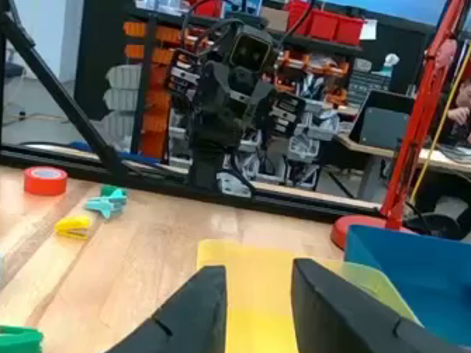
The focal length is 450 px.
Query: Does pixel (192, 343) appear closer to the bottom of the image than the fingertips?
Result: Yes.
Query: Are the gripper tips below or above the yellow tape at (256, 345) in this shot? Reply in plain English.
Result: The gripper tips appear above the yellow tape at (256, 345) in the shot.
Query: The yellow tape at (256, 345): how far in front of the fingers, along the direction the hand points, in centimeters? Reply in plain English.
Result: The forward distance from the fingertips along the approach axis to the yellow tape at (256, 345) is 23.7 cm.
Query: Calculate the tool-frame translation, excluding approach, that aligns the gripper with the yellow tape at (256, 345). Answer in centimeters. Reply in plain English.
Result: The sideways and vertical offset from the gripper's axis to the yellow tape at (256, 345) is 2.8 cm to the right and 20.8 cm down.
